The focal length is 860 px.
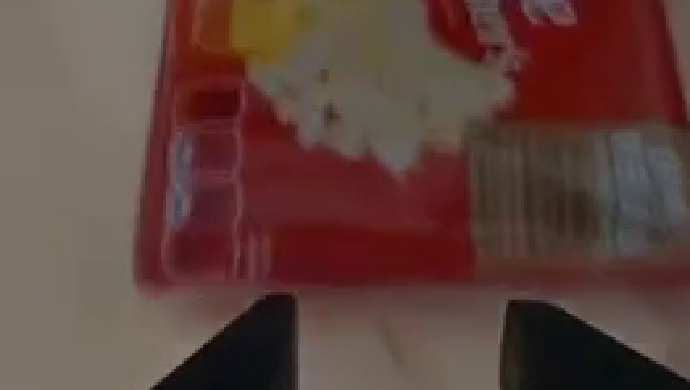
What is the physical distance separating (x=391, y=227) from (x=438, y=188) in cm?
1.2

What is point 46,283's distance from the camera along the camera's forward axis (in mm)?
171

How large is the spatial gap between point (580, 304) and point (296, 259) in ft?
0.17

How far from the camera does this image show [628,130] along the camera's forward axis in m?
0.16

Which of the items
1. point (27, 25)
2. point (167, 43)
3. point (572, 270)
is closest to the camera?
point (572, 270)

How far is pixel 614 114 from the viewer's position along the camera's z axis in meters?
0.16

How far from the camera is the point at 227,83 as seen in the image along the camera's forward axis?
17.0cm

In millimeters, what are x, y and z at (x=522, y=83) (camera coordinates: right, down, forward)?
(34, -22, 165)

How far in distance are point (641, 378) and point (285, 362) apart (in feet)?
0.11

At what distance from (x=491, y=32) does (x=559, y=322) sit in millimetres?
88

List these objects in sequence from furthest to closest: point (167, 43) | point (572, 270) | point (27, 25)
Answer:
point (27, 25) → point (167, 43) → point (572, 270)

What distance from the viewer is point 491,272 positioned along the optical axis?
0.15 m

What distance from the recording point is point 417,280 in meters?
0.15

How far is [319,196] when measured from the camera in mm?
159

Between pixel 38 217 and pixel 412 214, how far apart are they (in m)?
0.08

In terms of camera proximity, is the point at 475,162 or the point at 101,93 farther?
the point at 101,93

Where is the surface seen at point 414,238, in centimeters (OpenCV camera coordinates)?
(1.3, 0.8, 15.5)

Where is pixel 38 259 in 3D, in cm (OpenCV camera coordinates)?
(-6.3, 1.3, 17.4)

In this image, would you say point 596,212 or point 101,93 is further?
point 101,93

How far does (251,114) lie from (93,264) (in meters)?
0.04

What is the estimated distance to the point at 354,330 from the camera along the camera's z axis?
0.16 m

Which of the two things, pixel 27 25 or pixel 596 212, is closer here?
pixel 596 212

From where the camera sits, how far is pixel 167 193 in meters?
0.16
